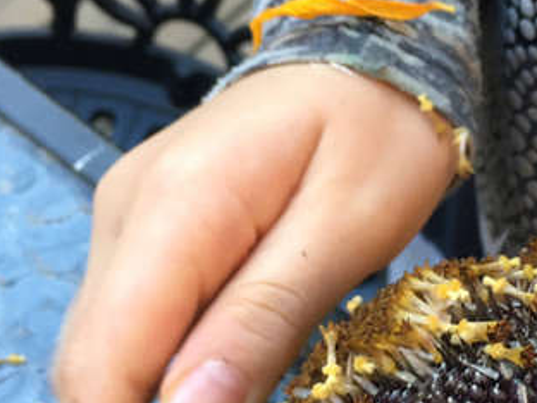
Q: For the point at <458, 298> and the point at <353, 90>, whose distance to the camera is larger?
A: The point at <353, 90>.
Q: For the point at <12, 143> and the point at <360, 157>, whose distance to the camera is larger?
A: The point at <12, 143>.
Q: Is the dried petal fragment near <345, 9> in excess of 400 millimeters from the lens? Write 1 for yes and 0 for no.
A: 0
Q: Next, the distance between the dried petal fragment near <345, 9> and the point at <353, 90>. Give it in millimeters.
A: ~21 millimeters.
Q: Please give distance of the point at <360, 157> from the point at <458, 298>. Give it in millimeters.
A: ~58 millimeters.
